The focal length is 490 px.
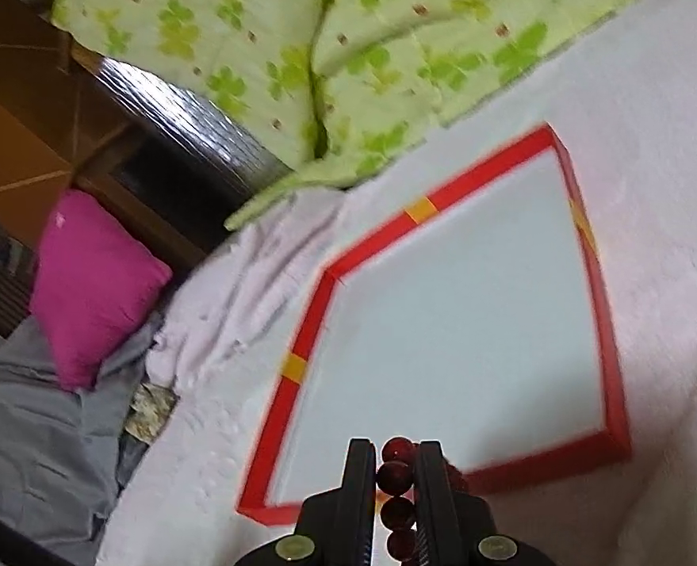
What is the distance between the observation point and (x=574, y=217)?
258mm

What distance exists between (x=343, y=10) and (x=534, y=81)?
447 millimetres

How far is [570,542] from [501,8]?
71.7 cm

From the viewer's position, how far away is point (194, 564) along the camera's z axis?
382 millimetres

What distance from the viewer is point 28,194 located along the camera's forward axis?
103.9 cm

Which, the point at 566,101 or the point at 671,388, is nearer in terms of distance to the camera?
the point at 671,388

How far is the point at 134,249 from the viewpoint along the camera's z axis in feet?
3.111

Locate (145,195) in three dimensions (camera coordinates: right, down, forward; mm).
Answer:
(-487, -215, 1085)

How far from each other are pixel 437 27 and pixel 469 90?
0.172 meters

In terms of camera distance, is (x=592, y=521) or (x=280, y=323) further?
(x=280, y=323)

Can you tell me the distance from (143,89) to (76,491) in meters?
0.914

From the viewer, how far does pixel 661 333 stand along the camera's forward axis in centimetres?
19.5

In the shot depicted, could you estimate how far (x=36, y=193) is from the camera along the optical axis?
103.2 centimetres

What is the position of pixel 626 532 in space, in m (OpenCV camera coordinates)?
(0.105, 0.094, 0.145)

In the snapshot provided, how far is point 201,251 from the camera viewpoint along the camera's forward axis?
1132 mm

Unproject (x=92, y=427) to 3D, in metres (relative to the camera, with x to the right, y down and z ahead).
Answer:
(-0.499, 0.265, 0.815)

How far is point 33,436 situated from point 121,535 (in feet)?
1.300

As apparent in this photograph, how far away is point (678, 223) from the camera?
0.222 meters

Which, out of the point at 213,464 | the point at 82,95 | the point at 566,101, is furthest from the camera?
the point at 82,95

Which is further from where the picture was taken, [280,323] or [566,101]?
[280,323]

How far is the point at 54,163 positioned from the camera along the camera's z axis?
3.191 feet

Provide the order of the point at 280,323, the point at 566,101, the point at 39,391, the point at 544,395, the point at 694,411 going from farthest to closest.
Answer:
the point at 39,391, the point at 280,323, the point at 566,101, the point at 544,395, the point at 694,411

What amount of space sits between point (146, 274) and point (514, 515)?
889mm
